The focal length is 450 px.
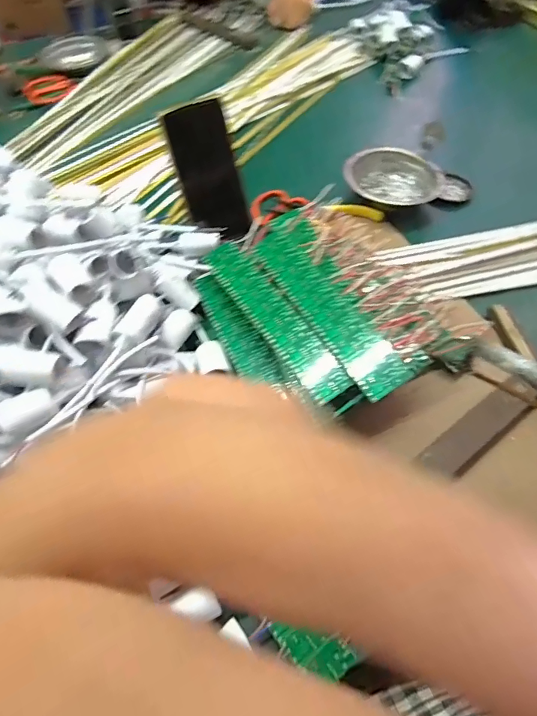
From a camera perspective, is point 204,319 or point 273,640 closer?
point 273,640

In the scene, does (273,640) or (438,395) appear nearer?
(273,640)

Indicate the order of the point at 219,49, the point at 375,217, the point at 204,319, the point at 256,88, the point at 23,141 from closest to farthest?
the point at 204,319, the point at 375,217, the point at 23,141, the point at 256,88, the point at 219,49

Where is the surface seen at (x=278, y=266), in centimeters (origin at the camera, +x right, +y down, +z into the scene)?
(1.0, -9.0, 43.1)

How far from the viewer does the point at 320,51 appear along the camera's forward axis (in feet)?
2.60

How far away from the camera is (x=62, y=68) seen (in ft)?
2.55

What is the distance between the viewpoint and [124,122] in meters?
0.74

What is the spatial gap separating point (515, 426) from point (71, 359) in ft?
1.33

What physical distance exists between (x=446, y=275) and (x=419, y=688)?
0.40 m

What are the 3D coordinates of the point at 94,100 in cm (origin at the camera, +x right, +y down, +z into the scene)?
(-30.2, -44.8, 74.4)

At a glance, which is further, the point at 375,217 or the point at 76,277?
the point at 375,217

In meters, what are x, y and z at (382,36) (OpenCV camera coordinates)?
(0.209, -0.592, 0.788)

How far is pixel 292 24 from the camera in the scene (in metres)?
0.88

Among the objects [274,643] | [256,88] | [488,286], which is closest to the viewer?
[274,643]

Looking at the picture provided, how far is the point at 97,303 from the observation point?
0.41 meters

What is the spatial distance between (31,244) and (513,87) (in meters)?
0.93

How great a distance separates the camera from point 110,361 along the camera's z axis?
38.5 centimetres

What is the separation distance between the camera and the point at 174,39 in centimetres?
83.4

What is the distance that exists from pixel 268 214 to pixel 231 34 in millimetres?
545

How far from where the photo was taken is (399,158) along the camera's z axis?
62.1 cm

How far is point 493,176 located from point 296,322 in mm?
816

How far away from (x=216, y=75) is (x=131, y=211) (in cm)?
43.2

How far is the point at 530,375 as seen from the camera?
28.5 cm
